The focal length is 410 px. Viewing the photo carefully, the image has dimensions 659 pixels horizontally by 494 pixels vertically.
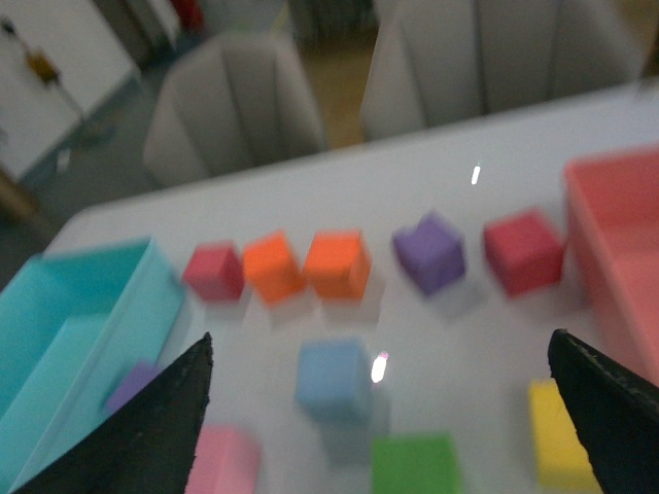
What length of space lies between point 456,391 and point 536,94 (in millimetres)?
666

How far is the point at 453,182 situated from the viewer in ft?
1.960

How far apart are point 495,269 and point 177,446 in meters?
0.424

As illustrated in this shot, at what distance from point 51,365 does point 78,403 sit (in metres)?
0.250

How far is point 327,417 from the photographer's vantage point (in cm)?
38.5

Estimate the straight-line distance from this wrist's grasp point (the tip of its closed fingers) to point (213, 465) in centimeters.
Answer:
31.8

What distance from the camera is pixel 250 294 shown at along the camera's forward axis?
57.6 centimetres

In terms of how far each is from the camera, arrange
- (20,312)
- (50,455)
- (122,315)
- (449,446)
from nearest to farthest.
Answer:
(449,446), (50,455), (122,315), (20,312)

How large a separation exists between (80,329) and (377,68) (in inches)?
27.35

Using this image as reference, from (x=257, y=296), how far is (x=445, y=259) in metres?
0.265

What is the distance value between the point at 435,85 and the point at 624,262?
21.53 inches

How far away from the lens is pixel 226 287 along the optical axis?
542mm

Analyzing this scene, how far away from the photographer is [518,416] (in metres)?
0.361

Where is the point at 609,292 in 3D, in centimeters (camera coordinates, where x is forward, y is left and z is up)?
(33.4, -22.9, -3.4)

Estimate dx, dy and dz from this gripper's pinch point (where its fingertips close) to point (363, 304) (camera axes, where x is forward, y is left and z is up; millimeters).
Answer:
(402, -33, -41)

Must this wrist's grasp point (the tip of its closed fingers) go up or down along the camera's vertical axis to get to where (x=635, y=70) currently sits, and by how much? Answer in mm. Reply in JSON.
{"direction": "up", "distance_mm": 327}

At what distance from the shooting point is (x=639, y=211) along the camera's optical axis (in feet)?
1.414

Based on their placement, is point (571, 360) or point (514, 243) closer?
point (571, 360)

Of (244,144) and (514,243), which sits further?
(244,144)

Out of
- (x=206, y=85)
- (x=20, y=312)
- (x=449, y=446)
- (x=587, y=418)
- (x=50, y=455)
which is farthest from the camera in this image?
(x=206, y=85)

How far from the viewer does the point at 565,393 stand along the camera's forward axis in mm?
93

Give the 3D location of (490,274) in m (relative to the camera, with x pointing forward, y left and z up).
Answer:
(0.471, -0.185, -0.026)

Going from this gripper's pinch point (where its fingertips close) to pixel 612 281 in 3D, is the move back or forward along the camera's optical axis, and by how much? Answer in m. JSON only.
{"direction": "forward", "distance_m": 0.218}

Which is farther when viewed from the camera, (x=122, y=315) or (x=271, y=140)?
(x=271, y=140)

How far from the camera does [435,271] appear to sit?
43.8 centimetres

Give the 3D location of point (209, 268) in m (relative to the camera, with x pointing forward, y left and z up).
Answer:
(0.545, 0.160, -0.021)

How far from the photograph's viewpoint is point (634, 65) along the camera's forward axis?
681 mm
